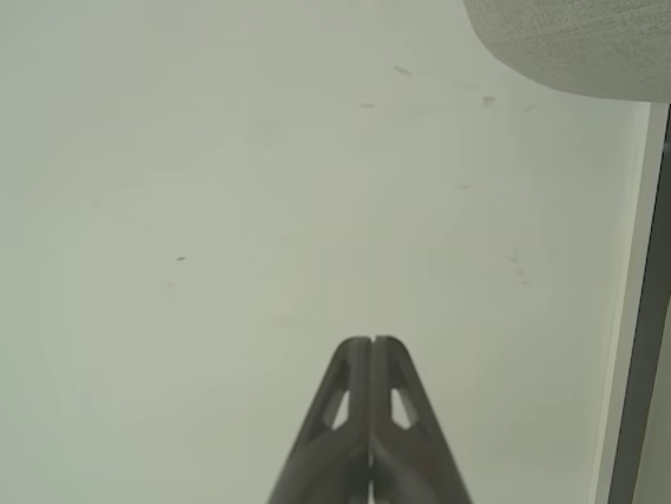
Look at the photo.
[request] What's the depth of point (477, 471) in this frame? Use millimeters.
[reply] roughly 757 millimeters
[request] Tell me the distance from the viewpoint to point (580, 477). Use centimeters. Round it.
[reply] roughly 77 centimeters
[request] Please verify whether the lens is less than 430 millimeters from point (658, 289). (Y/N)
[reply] N
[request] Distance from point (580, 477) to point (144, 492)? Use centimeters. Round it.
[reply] roughly 60 centimeters
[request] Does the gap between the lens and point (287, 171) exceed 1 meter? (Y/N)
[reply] N
